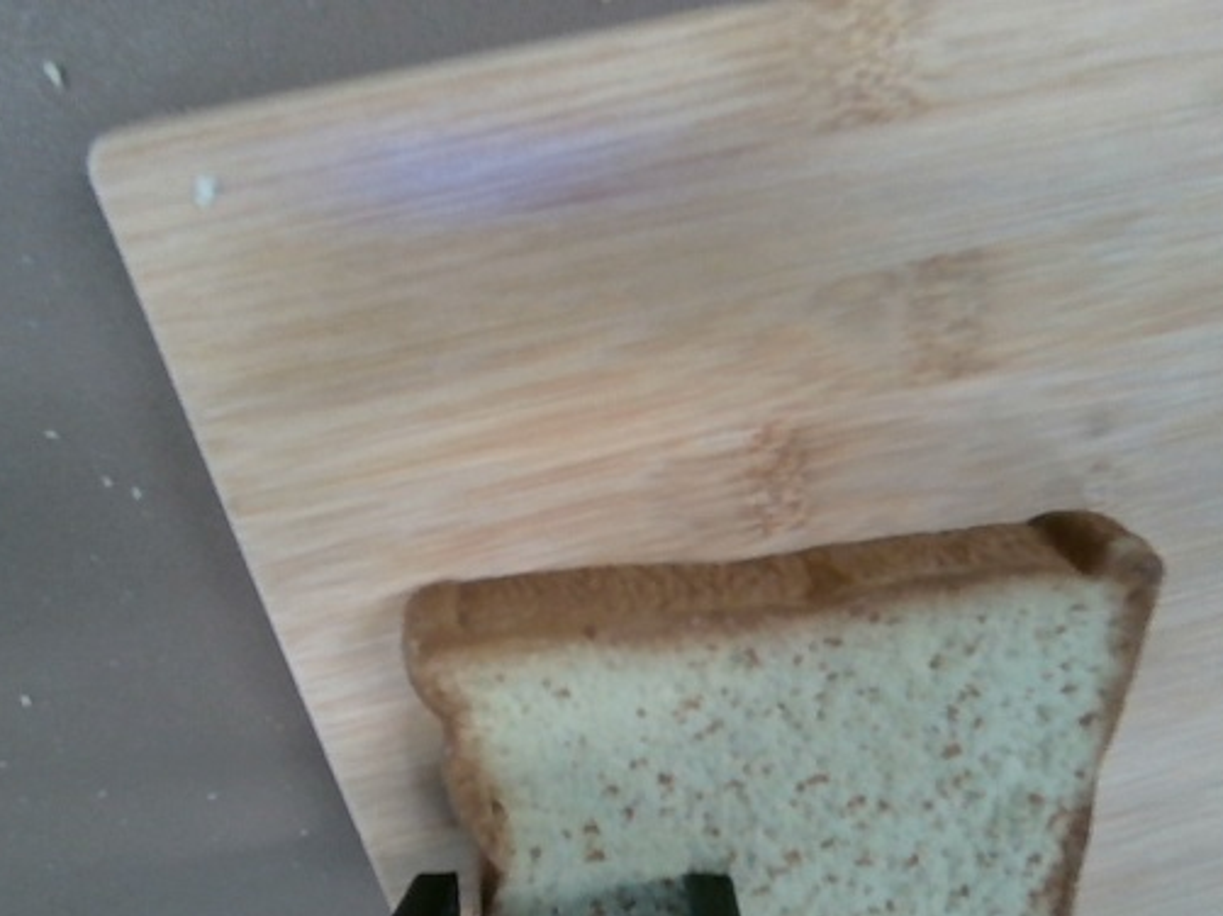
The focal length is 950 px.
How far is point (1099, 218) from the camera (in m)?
0.138
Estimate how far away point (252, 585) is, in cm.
15.4
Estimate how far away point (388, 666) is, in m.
0.149
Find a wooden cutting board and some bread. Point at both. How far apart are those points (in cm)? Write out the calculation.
Wooden cutting board: at (736, 281), depth ≈ 13.3 cm
Bread: at (861, 729), depth ≈ 14.9 cm
Difference across the image ≈ 6.9 cm
Depth difference = 14.9 − 13.3 = 1.6 cm
Distance = √(difference across the image² + depth difference²) = √(6.9² + 1.6²) = 7.1 cm
